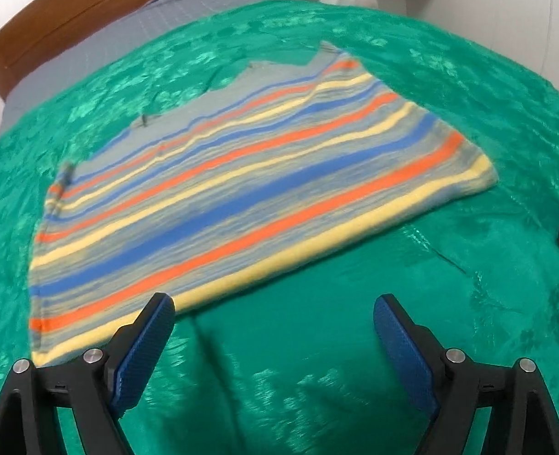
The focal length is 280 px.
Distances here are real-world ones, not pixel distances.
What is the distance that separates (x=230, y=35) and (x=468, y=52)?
0.467 meters

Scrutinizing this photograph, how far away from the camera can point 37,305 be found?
15.6 cm

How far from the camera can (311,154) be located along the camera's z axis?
199mm

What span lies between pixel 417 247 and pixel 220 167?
14.9 centimetres

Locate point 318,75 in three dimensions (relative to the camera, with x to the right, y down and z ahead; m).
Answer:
(0.045, -0.174, 0.288)

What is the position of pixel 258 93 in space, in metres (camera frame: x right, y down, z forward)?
(-0.022, -0.145, 0.282)

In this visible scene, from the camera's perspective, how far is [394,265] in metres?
0.143

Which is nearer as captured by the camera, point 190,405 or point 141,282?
point 190,405

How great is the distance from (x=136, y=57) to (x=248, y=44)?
416mm

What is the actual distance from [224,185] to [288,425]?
15.4 cm

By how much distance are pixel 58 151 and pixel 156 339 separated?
0.438 meters

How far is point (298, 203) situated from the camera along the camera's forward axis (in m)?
0.172

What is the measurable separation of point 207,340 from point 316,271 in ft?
0.227

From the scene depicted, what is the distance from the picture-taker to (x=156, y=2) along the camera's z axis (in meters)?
1.013

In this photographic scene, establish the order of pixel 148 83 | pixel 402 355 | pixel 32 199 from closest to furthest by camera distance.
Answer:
1. pixel 402 355
2. pixel 32 199
3. pixel 148 83

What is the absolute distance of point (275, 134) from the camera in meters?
0.226

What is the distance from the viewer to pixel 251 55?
1.256 ft

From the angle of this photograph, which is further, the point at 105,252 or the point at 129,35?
the point at 129,35

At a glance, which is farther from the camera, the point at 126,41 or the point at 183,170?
the point at 126,41

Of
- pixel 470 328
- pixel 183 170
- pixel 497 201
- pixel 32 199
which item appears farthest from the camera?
pixel 32 199

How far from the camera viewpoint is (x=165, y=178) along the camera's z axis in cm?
21.5

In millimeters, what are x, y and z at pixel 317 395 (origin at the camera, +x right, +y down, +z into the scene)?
(18, 77, 111)

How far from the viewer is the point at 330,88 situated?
0.874 feet
